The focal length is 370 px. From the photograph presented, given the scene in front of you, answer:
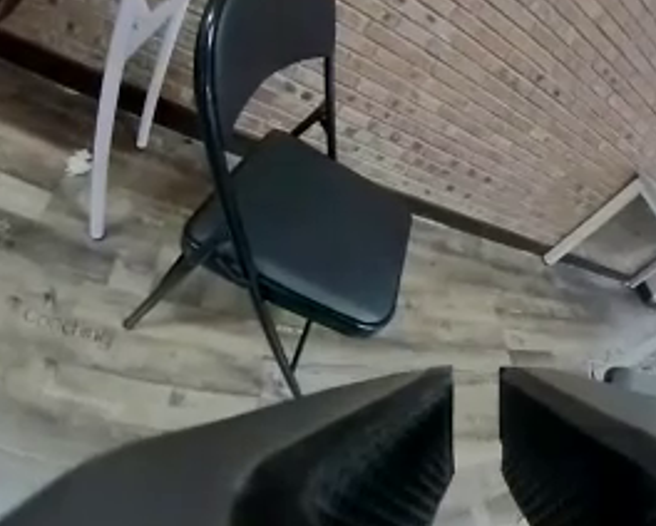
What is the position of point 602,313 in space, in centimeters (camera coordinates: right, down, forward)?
(155.5, 37.4, 181.9)

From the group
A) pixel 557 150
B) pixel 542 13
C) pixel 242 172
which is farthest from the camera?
pixel 557 150

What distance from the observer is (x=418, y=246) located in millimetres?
1475

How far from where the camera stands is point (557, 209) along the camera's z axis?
156.8 cm

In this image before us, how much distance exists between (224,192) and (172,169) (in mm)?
771

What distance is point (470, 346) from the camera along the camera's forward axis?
51.00 inches

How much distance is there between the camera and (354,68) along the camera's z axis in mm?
1051

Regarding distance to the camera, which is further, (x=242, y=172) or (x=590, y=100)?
(x=590, y=100)

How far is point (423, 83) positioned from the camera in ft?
3.524

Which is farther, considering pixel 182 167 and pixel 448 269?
pixel 448 269

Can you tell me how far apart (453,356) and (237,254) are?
2.993 feet

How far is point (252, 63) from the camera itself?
0.471 m

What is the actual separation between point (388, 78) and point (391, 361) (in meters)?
0.867

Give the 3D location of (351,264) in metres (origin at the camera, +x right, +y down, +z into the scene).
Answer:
(0.043, 0.003, 0.729)

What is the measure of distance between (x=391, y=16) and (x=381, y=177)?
0.627 m

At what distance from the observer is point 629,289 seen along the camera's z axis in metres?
2.193

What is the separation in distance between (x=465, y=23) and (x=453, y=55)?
11.2 cm

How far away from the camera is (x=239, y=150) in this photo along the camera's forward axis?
1.305 metres

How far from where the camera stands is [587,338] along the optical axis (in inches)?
63.38

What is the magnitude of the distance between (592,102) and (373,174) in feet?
2.953

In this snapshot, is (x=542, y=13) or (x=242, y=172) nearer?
(x=242, y=172)

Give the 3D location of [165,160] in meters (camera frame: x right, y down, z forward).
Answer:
(-0.509, -0.293, 1.171)

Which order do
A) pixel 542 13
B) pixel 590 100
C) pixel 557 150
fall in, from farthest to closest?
pixel 557 150
pixel 590 100
pixel 542 13
